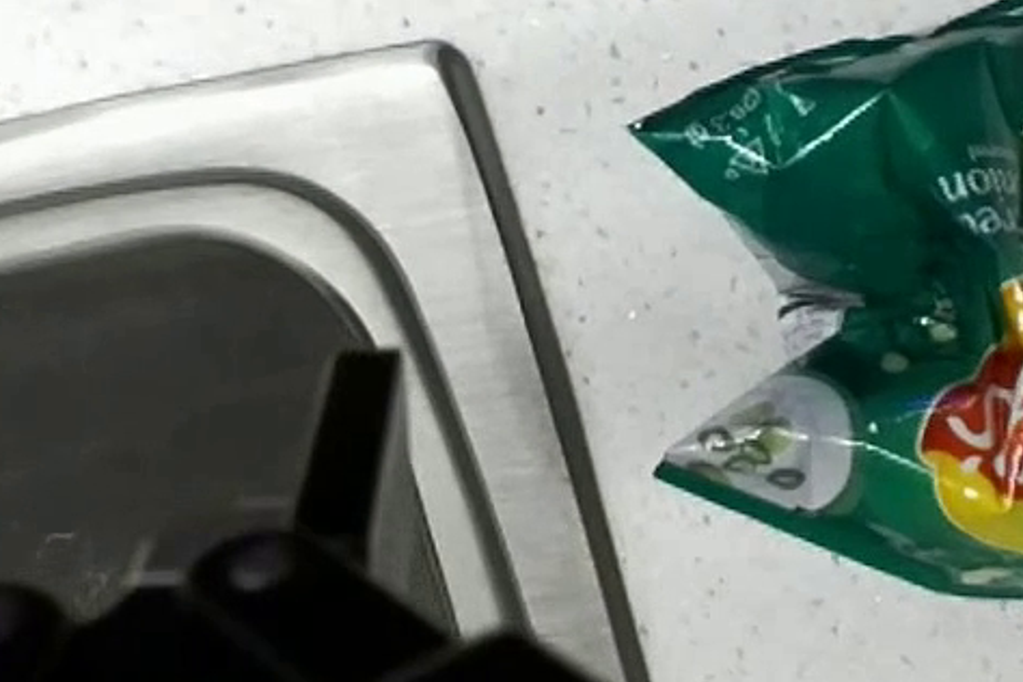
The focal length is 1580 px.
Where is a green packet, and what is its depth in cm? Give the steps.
Position in the image: (898, 156)
Edges: (891, 38), (924, 583)
Apparent size = √((924 − 891)² + (583 − 38)²) = 546 px
Actual size ≈ 11.2 cm
Depth = focal length × actual size ÷ apparent size = 1580 × 11.2 ÷ 546 = 32.4 cm
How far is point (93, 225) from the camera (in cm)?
42.4
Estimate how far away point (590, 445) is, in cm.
42.5
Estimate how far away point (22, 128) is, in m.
0.413
